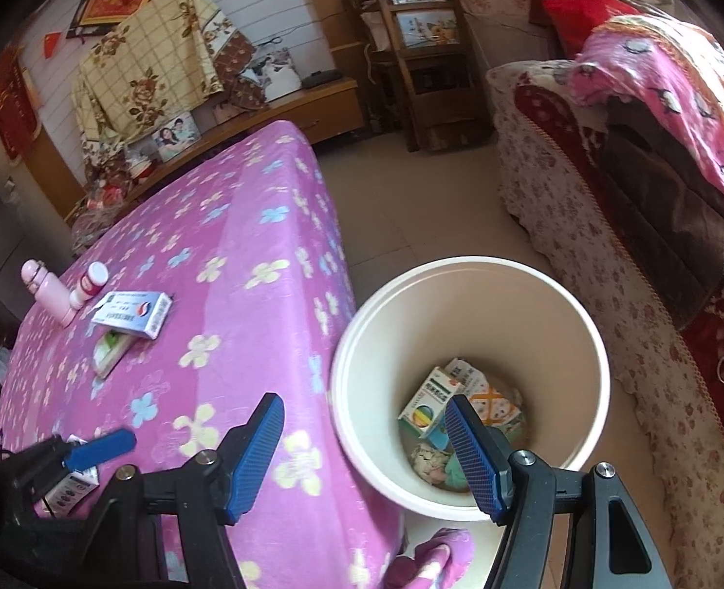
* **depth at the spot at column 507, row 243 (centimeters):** 79.5
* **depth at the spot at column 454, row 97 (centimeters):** 105.4
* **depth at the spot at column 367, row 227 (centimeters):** 100.0
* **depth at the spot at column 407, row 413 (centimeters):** 42.8
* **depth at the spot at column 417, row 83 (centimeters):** 110.1
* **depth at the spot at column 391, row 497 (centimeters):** 19.1
